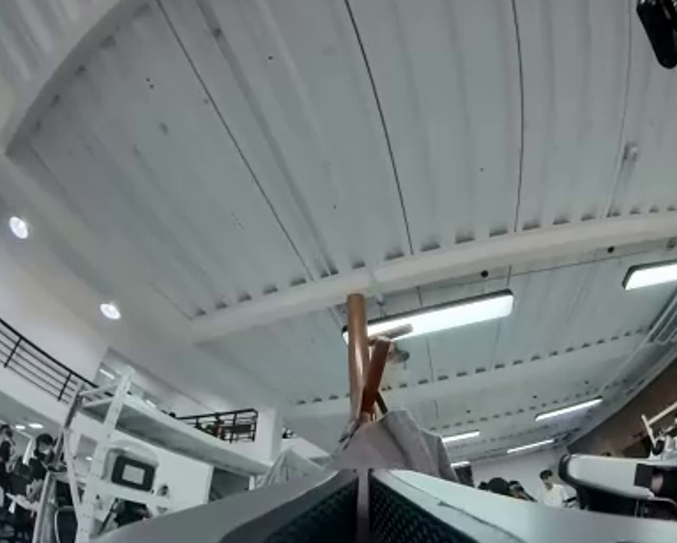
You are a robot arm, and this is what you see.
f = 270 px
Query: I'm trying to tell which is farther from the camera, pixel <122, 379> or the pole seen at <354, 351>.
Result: pixel <122, 379>
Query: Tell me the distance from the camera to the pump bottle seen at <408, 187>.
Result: pump bottle not visible
